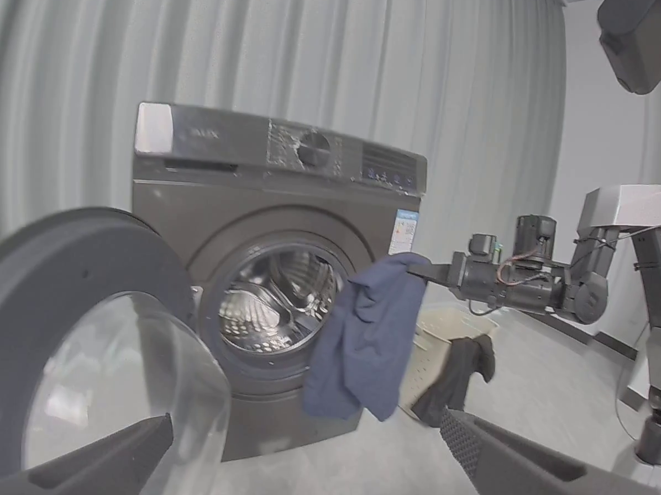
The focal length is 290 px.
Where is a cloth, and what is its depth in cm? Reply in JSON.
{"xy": [361, 352], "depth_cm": 43.3}
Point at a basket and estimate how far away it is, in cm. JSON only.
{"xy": [424, 370], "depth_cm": 89.7}
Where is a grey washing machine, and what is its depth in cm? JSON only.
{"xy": [269, 211], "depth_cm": 51.2}
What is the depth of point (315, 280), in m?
0.952
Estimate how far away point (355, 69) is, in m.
1.010
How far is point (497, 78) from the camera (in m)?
1.255
